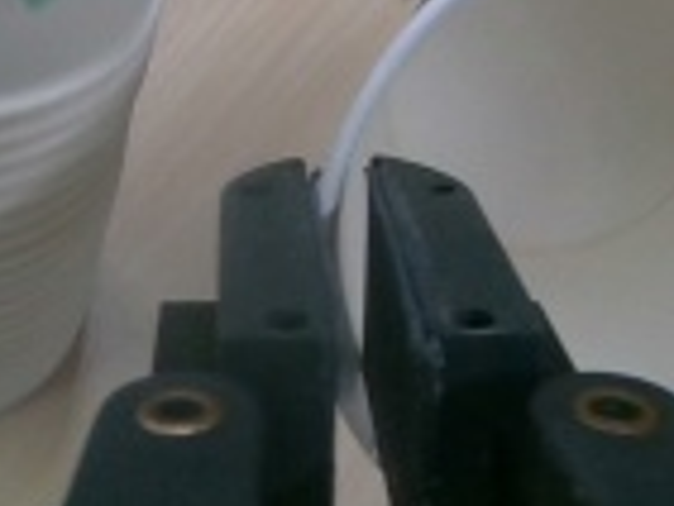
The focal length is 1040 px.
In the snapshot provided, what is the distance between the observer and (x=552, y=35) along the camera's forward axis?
0.13m

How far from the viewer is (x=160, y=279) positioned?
247 mm

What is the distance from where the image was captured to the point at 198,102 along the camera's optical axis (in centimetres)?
28.3

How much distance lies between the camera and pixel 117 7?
13.9 cm

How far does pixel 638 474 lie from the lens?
2.61 inches

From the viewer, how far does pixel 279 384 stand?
7.8 centimetres

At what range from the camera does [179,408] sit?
7.1 cm

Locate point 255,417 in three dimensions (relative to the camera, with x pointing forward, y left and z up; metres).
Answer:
(0.070, 0.006, -0.011)

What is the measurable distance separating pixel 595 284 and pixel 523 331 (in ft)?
0.29

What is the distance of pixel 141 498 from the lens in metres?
0.06

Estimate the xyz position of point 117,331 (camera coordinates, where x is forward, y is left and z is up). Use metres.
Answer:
(0.236, 0.051, -0.018)

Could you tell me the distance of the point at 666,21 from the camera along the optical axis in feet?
0.41

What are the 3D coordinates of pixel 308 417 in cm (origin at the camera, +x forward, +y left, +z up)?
(7.9, 0.2, -1.2)
